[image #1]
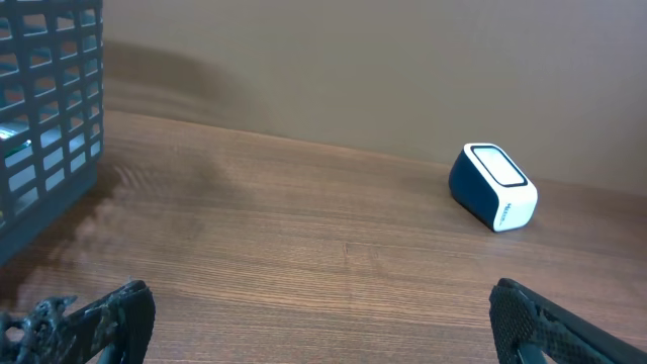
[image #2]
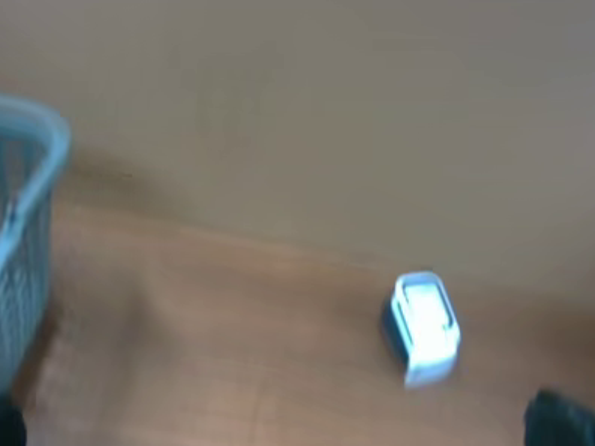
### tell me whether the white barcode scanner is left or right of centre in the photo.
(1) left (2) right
(2) right

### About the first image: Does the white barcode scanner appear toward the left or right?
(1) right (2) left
(1) right

